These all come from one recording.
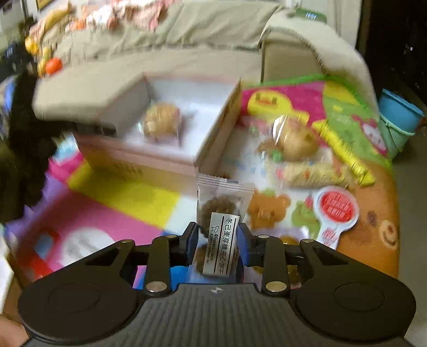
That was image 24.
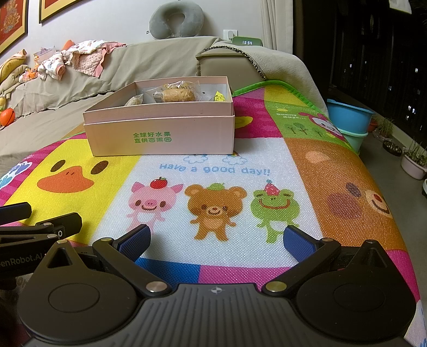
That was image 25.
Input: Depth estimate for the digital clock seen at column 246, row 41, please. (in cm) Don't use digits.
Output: eighty-four centimetres
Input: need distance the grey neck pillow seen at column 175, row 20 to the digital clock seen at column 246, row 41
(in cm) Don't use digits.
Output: forty-five centimetres
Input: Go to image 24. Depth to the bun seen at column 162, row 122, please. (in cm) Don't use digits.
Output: twenty-eight centimetres
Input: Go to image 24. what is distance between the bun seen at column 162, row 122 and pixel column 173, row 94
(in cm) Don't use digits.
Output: eleven centimetres
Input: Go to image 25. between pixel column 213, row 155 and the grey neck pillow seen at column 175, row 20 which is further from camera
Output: the grey neck pillow seen at column 175, row 20
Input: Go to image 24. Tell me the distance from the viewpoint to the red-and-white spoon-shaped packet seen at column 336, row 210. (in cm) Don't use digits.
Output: twenty centimetres
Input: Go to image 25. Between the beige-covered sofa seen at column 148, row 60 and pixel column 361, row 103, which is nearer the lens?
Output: the beige-covered sofa seen at column 148, row 60
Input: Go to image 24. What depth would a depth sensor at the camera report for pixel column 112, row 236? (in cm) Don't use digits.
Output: twenty centimetres
